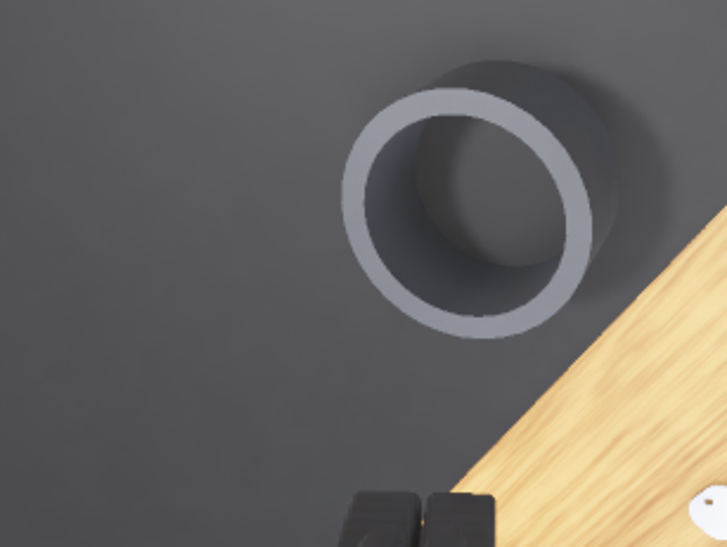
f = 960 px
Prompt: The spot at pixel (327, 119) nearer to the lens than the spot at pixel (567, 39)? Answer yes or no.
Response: no

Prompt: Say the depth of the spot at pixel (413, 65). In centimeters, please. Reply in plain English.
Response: It's roughly 37.2 centimetres from the lens.

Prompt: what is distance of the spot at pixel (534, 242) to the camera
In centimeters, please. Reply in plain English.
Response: The spot at pixel (534, 242) sits about 37.9 centimetres away.

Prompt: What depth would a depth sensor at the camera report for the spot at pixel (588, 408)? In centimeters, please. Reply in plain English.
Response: Somewhere near 39.8 centimetres.

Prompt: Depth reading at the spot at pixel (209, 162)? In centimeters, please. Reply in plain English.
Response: The camera is 43.3 centimetres from the spot at pixel (209, 162).

